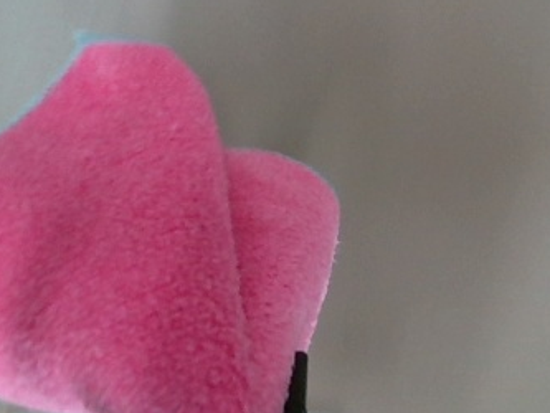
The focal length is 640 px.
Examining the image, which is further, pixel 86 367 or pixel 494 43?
pixel 494 43

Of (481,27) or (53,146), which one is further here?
(481,27)

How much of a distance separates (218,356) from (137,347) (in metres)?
0.013

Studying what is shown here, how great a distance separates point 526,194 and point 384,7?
18.6 centimetres

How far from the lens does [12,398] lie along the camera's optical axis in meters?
0.150

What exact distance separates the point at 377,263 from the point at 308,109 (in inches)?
5.00

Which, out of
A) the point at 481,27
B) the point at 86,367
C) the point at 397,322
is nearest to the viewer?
the point at 86,367

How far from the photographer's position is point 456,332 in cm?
50.6

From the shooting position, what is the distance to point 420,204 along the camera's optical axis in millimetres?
472

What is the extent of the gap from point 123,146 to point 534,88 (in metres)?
0.409

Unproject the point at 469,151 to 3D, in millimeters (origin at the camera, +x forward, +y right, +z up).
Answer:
(470, 146, 41)

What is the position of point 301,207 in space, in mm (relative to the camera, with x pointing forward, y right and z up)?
(155, 7, 0)

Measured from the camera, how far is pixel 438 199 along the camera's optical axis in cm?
47.4

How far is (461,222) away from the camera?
1.584 ft

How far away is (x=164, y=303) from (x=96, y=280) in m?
0.015

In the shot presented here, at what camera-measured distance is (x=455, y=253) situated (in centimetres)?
48.9

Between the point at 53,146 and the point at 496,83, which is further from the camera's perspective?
the point at 496,83

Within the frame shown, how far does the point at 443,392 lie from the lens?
516 millimetres

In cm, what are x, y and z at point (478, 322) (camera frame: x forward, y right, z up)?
(50.8, 16.1, -9.2)

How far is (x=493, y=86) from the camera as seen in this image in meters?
0.462

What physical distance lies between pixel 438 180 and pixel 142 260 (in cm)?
38.2

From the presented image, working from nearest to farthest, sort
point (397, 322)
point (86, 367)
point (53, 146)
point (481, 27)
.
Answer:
point (86, 367) → point (53, 146) → point (481, 27) → point (397, 322)

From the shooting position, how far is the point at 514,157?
0.480m
